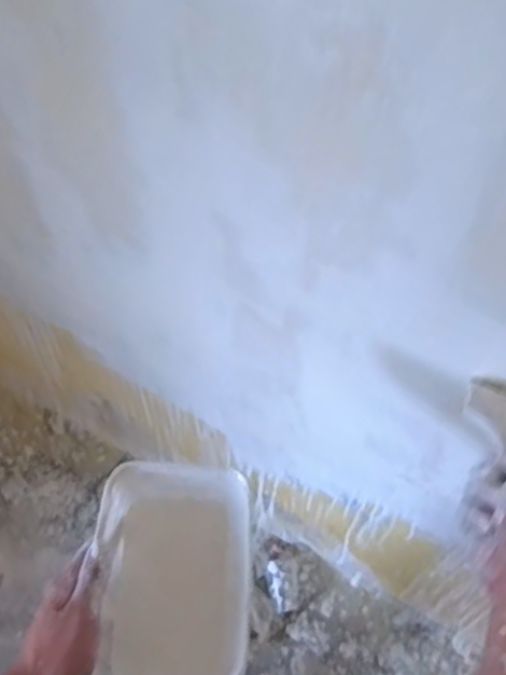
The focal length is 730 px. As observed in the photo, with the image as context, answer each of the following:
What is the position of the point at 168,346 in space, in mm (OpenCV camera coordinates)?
(-115, 12, 987)

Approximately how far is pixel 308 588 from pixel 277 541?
0.336 feet

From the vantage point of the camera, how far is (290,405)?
0.97 meters

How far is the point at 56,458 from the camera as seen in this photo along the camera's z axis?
1.52 m

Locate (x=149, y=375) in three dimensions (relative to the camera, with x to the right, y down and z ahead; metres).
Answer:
(-0.156, 0.056, 1.092)

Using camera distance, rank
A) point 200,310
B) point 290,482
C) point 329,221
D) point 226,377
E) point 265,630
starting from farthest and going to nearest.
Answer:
1. point 265,630
2. point 290,482
3. point 226,377
4. point 200,310
5. point 329,221

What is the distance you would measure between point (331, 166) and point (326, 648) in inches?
42.01

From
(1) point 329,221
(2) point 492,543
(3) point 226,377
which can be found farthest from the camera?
(3) point 226,377

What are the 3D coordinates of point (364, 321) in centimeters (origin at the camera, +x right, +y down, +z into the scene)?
(11.2, -1.6, 73.3)

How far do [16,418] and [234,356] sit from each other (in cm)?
80.1

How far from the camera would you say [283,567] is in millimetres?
1412

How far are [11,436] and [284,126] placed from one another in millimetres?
1160

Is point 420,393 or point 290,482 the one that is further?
point 290,482

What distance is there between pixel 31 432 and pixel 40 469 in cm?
8.5

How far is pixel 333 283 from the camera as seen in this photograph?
70.3 centimetres

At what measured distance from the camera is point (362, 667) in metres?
1.36

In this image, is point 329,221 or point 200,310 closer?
point 329,221

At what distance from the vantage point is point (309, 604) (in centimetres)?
141.5

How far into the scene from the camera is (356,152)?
56.5 cm

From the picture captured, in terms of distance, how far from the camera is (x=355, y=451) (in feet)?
3.20

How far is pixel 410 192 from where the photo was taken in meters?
0.57

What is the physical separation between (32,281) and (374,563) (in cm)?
74.6

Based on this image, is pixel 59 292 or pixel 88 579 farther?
pixel 59 292
